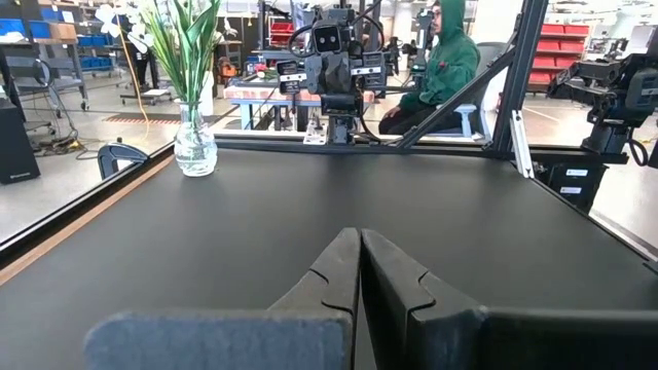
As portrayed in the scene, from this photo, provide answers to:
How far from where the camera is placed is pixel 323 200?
53.3 centimetres

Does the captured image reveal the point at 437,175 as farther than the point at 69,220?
Yes

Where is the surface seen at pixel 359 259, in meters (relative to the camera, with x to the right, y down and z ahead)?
(0.007, 0.018, 0.083)

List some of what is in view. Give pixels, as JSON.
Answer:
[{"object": "clear vase", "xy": [196, 146]}]

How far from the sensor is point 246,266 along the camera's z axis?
1.245 feet

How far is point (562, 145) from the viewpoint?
0.81 metres

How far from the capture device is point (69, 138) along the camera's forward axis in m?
3.57

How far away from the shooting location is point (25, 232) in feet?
1.35

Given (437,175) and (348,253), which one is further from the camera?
(437,175)

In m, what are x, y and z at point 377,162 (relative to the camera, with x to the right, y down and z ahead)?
(0.097, -0.054, 0.699)

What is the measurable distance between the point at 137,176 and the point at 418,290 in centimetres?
66.2

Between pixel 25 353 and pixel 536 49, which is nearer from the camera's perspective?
pixel 25 353

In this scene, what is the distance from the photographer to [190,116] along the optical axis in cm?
57.4

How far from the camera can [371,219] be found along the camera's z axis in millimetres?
483

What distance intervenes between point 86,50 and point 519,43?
221.70 inches

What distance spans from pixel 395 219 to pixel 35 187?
322.6 cm

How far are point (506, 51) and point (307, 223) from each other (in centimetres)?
54.0

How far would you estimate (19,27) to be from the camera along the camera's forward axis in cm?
346.7
